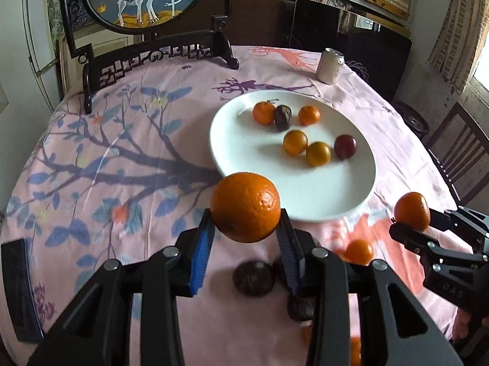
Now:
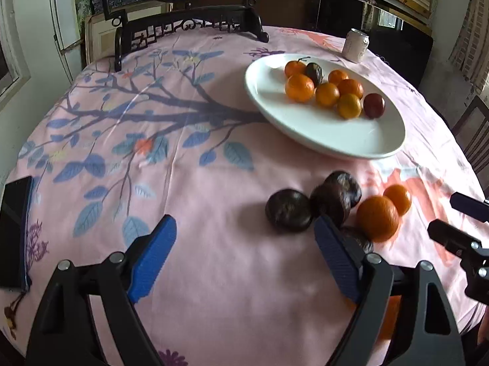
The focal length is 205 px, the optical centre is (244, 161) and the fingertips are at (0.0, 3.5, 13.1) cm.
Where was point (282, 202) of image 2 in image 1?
[246, 273]
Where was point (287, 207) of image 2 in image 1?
[251, 277]
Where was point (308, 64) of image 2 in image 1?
[277, 107]
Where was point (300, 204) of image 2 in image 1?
[263, 273]
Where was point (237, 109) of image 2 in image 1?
[203, 167]
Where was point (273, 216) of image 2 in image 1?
[239, 284]
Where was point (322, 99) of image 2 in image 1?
[290, 148]
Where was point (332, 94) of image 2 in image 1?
[300, 142]
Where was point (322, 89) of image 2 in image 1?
[290, 137]
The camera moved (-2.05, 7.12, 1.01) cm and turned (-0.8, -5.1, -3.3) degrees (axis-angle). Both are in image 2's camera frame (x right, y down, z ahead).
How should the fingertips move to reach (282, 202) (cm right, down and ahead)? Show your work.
Same point in image 1: (246, 273)
Lens distortion: too large to triangulate
Estimated depth ≈ 16.5 cm
Right of the camera ≈ 3.2 cm
Down from the camera ≈ 3.4 cm
From the fingertips = (right, down, depth) − fingertips = (3.2, 3.4, 16.5) − (0.0, 3.5, 13.1) = (3.2, -0.1, 3.4) cm
Between the fingers? no
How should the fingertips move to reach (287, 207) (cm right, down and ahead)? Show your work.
Same point in image 1: (251, 277)
Lens distortion: too large to triangulate
Estimated depth ≈ 16.2 cm
Right of the camera ≈ 3.5 cm
Down from the camera ≈ 3.8 cm
From the fingertips = (right, down, depth) − fingertips = (3.5, 3.8, 16.2) − (0.0, 3.5, 13.1) = (3.5, 0.3, 3.1) cm
Between the fingers? no
